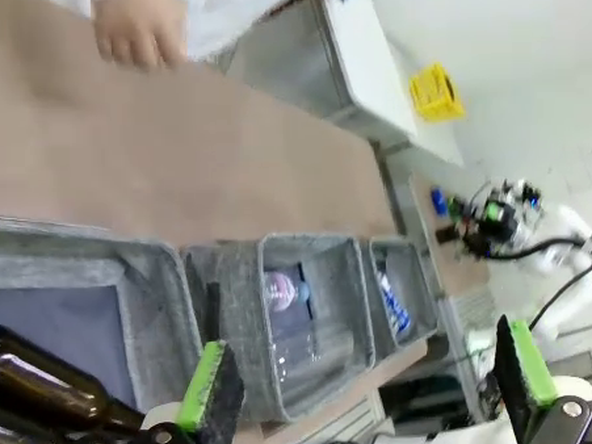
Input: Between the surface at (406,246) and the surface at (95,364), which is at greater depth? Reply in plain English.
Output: Of the two, the surface at (406,246) and the surface at (95,364), the farther is the surface at (406,246).
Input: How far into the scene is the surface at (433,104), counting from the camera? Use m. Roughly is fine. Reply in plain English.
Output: The scene depth at the surface at (433,104) is 2.2 m.
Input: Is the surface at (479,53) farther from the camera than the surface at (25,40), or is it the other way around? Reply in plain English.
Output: Between the surface at (479,53) and the surface at (25,40), the object deeper in the scene is the surface at (479,53).
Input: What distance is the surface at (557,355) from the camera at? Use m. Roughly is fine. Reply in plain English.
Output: From the lens, the surface at (557,355) is about 2.4 m away.
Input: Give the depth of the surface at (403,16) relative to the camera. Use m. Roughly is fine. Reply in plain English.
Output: Relative to the camera, the surface at (403,16) sits at a depth of 2.3 m.
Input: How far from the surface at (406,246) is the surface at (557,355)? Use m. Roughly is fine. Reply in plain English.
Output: As the crow flies, the surface at (557,355) to the surface at (406,246) is 2.0 m.
